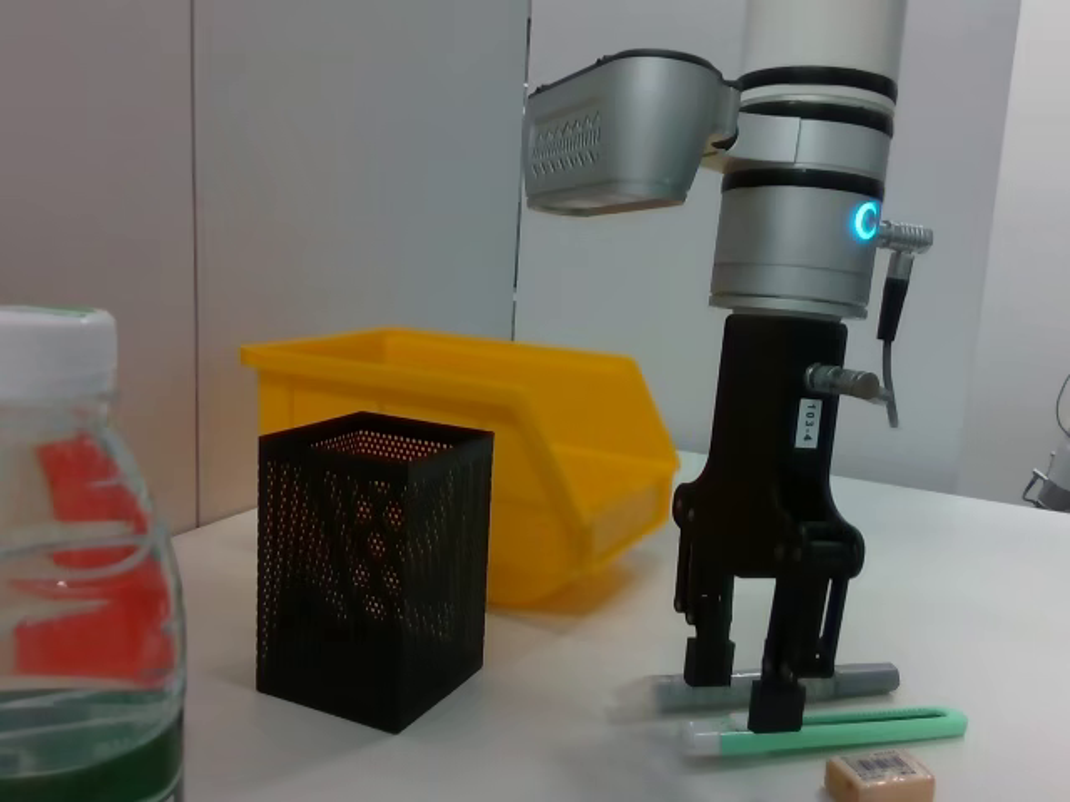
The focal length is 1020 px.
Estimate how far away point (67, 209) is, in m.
0.516
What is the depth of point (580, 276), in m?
0.923
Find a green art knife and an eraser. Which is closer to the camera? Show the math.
Green art knife: at (853, 730), depth ≈ 40.5 cm
Eraser: at (878, 772), depth ≈ 36.7 cm
Depths: 36.7 < 40.5
Answer: eraser
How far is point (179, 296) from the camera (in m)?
0.589
